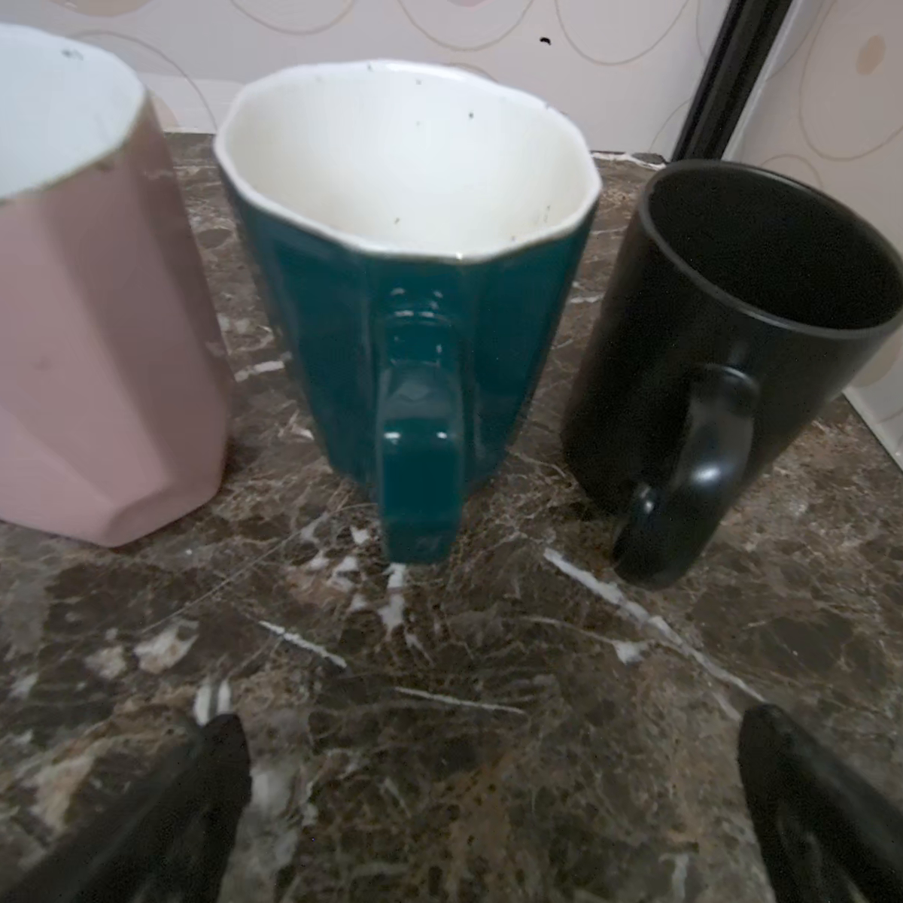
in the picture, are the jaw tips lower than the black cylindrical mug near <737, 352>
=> yes
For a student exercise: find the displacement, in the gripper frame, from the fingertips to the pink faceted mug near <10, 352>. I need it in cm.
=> left 9.8, then up 5.7, then forward 3.9
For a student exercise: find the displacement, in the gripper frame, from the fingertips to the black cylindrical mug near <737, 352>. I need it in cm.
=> right 6.2, then up 5.0, then forward 6.3
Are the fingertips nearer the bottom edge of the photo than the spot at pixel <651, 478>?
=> yes
